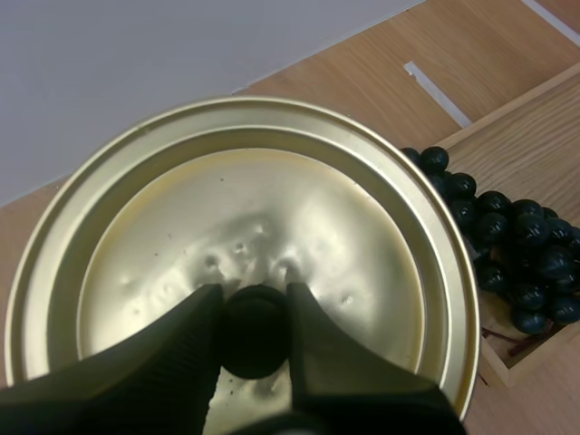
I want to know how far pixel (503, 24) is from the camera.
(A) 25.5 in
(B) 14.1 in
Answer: (B) 14.1 in
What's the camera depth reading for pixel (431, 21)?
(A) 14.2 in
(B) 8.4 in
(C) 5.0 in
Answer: (A) 14.2 in
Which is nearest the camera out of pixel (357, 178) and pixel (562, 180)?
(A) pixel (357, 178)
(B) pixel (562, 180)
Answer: (A) pixel (357, 178)
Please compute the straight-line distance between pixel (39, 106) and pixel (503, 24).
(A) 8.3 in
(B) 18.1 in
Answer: (B) 18.1 in
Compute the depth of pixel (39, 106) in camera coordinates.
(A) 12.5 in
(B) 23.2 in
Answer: (A) 12.5 in
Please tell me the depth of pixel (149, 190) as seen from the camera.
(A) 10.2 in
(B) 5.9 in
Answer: (B) 5.9 in
